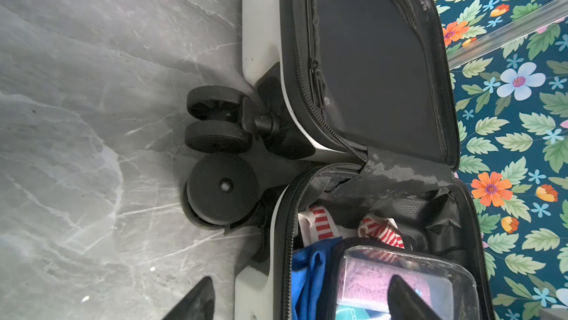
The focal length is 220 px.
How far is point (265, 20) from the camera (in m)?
0.202
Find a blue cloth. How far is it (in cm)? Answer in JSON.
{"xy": [311, 258], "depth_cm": 20.7}
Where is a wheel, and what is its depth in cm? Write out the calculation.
Position in the image: (209, 135)
Edge pixels: (185, 136), (251, 136)
Size in pixels = 251 − 185 = 66 px
Physical size ≈ 5.3 cm
Depth = focal length × physical size ÷ size in pixels = 220 × 5.3 ÷ 66 = 17.7 cm
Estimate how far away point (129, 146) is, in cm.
18.2
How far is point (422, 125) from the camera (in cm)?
34.0
